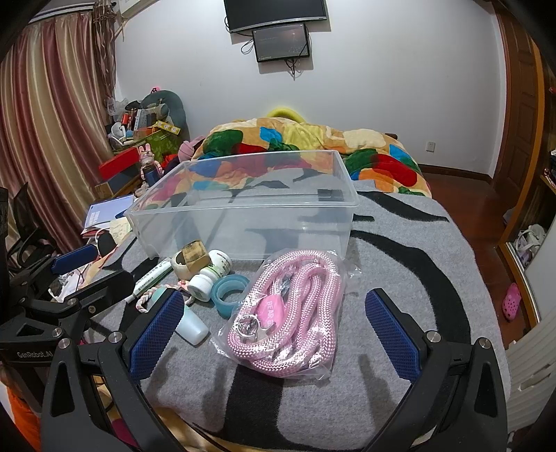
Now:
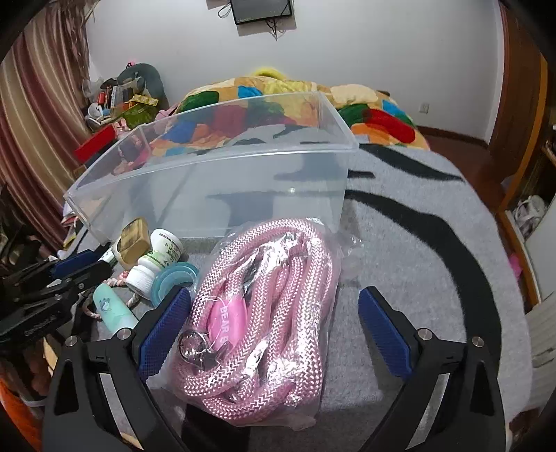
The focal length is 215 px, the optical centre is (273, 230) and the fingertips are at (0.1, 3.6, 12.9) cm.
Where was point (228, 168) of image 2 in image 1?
[262, 211]
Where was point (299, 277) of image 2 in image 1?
[318, 288]
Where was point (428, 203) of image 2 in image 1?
[413, 239]
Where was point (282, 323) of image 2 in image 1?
[307, 315]
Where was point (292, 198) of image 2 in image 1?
[311, 234]
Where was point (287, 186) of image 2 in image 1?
[307, 226]
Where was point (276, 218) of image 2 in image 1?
[301, 248]
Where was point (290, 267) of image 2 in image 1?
[312, 281]
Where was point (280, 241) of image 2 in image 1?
[305, 264]
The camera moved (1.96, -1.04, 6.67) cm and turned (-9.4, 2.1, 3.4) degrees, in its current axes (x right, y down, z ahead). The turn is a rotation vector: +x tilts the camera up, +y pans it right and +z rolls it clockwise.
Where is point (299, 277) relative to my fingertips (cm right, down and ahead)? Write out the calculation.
In image 1: (318, 288)
Lens distortion: small
With the camera's turn undone = (318, 288) rotated by (9.4, -2.1, -3.4) degrees = (311, 249)
Disparity in y = 249 - 277 = -28 px
Pixels from centre = 249 - 230 = 19 px
Depth = (focal length · move down - pixels from centre · move ahead) / disparity = (215 · (-1.04) - 19 · 6.67) / (-28) = (-223.6 - 126.73) / (-28) = -350.33 / (-28) = 12.5 cm
Right of the camera = (x - centre x) · depth / focal length = (299 - 273) · 12.5 / 215 = 1.5 cm
Down from the camera = (y - centre y) · depth / focal length = (277 - 230) · 12.5 / 215 = 2.7 cm
From the fingertips = (right, down, depth) - fingertips = (1.5, 2.7, 12.5) - (0.1, 3.6, 12.9) = (1.4, -0.9, -0.4) cm
Between the fingers? yes
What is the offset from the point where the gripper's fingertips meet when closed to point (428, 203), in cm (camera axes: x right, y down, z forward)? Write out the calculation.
In image 1: (413, 239)
Lens distortion: too large to triangulate
Estimated depth ≈ 16.1 cm
Right of the camera ≈ 14.5 cm
Down from the camera ≈ -2.5 cm
From the fingertips = (right, down, depth) - fingertips = (14.5, -2.5, 16.1) - (0.1, 3.6, 12.9) = (14.4, -6.1, 3.2) cm
Between the fingers? no
